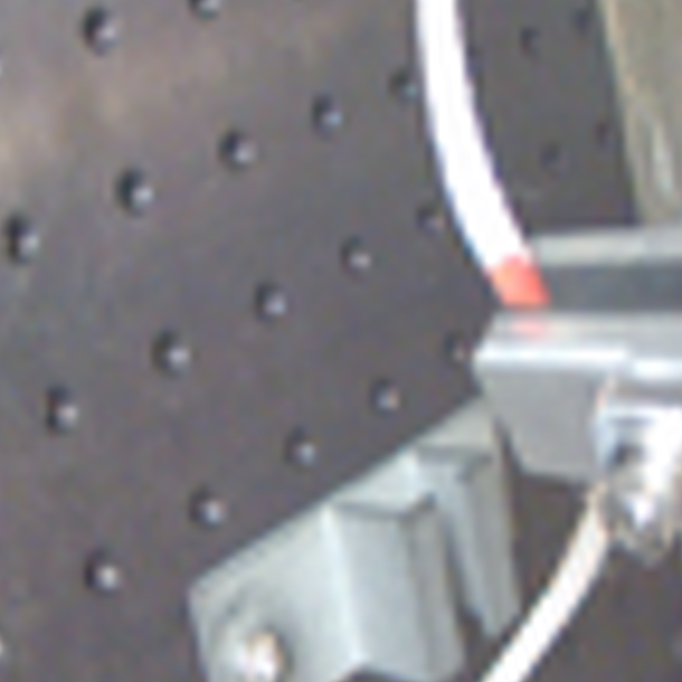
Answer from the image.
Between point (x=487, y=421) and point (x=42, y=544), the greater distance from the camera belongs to point (x=487, y=421).
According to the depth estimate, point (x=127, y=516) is 18.9 cm from the camera.
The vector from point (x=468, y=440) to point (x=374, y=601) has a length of 4.5 cm.
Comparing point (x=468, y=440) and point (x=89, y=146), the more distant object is point (x=468, y=440).
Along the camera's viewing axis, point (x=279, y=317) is 21.1 cm out.
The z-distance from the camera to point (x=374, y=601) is 21.0 cm.
